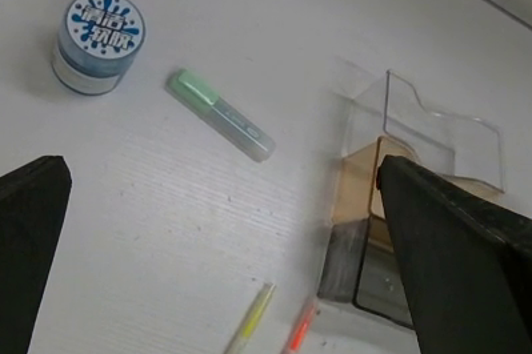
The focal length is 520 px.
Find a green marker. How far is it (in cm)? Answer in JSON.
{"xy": [194, 92], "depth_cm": 48.0}
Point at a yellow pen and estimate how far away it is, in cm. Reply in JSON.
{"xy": [247, 328], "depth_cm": 43.8}
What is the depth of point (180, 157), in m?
0.467
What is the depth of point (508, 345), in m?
0.080
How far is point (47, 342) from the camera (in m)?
0.374
